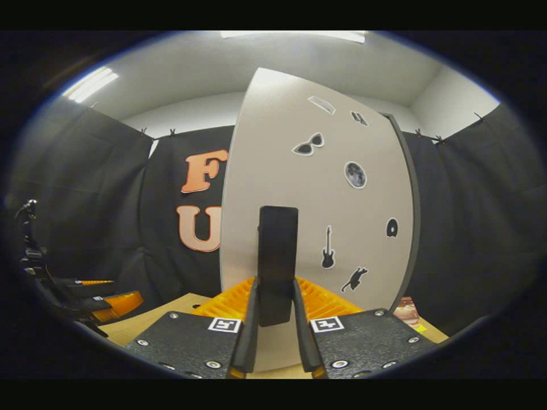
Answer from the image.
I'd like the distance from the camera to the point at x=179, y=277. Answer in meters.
1.011
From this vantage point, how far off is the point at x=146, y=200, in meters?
1.100
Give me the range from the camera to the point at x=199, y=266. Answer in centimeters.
99.6
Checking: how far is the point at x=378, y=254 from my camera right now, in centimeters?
27.8
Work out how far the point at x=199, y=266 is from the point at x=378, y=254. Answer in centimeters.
101.9
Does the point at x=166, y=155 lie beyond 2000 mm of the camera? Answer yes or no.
no
